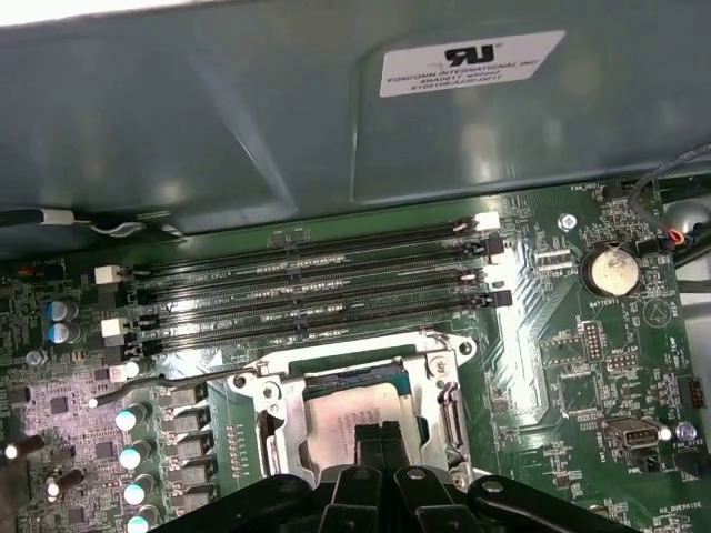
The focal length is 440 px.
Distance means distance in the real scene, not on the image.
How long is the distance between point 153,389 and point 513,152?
0.163m

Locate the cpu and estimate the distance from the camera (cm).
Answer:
[334,414], 17.3 cm

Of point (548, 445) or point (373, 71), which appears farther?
point (548, 445)

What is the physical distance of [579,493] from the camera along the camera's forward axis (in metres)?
0.182

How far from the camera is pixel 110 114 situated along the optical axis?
82mm

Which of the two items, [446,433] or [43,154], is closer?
[43,154]

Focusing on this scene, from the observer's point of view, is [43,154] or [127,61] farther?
[43,154]

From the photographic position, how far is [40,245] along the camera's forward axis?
6.62 inches

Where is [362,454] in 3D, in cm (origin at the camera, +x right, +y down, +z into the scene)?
(0.3, 5.7, 13.5)

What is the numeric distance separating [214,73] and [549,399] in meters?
0.176

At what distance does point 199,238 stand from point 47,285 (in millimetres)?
66

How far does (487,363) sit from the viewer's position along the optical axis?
0.184 metres

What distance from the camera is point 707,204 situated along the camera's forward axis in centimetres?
20.6

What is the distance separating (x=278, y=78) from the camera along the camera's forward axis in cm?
7.5

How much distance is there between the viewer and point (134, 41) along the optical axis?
6.1 centimetres

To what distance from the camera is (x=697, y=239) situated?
0.198m

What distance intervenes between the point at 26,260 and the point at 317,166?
5.33 inches

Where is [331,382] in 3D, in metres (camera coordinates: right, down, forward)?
(-0.009, 0.045, 0.178)
